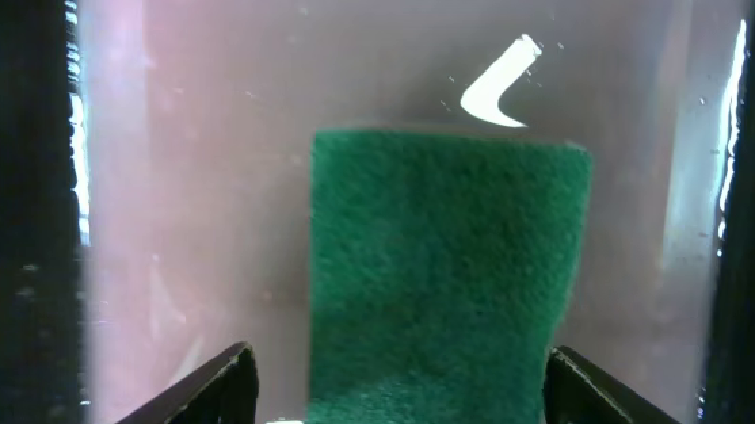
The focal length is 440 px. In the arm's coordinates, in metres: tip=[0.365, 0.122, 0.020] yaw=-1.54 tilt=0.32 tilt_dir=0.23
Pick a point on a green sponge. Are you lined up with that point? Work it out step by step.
Green sponge: at (449, 213)
Going straight down, the gripper lands at: (404, 326)
Error right in the image ≈ 0.010 m
Error up in the image ≈ 0.034 m
Image right, in the arm's axes = (cos(yaw), sin(yaw)) = (cos(-1.54), sin(-1.54)) = (0.031, -1.000)
Image up, in the arm's axes = (-sin(yaw), cos(yaw)) = (1.000, 0.031)
Move = error right × image right + error up × image up = 0.010 × (0.031, -1.000) + 0.034 × (1.000, 0.031) = (0.034, -0.009) m
Goal = tip + move = (0.365, 0.122) + (0.034, -0.009) = (0.399, 0.113) m
Distance to move = √(0.034² + (-0.009)²) = 0.035 m
Lined up (within 0.02 m)? 0.035 ≥ 0.02, so no
